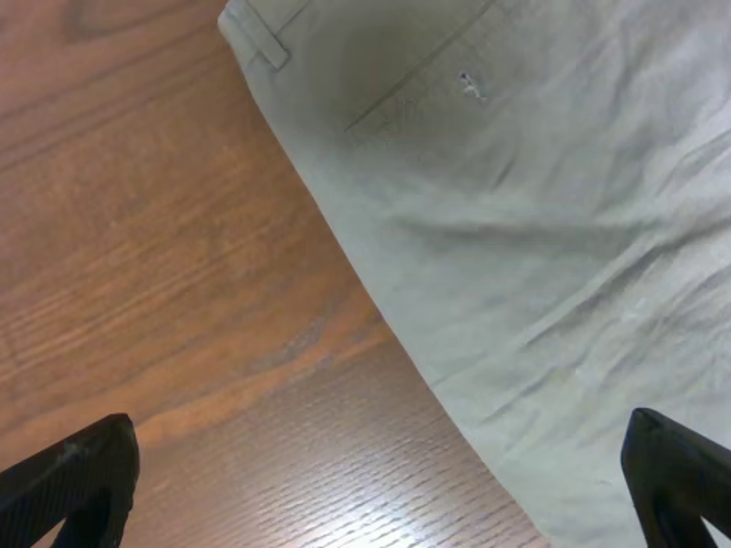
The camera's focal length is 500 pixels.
In the tool frame, the grey garment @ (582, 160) is offset from the fingertips by 10.4cm to the right, 1.9cm up and 18.1cm forward.
